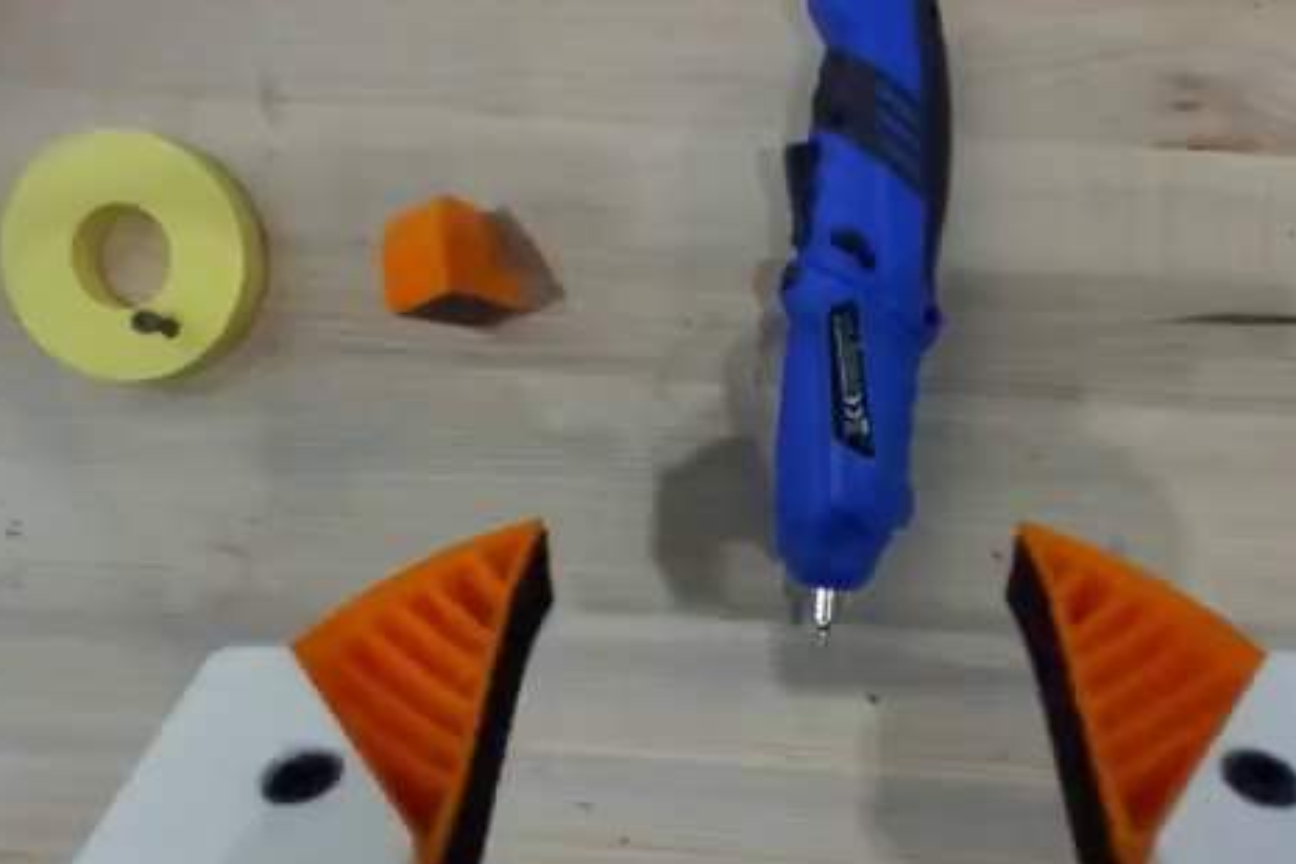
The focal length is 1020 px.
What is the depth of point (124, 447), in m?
0.386
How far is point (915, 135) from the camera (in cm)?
33.0
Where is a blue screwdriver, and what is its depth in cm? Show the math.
Location: (868, 171)
Edges: (786, 315), (941, 321)
Size in pixels = sqrt((941 - 786)^2 + (321 - 315)^2) = 155 px
Actual size: about 5.4 cm
Distance from the camera = focal length * actual size / size in pixels = 1020 * 5.4 / 155 = 35.5 cm
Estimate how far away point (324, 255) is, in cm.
37.6
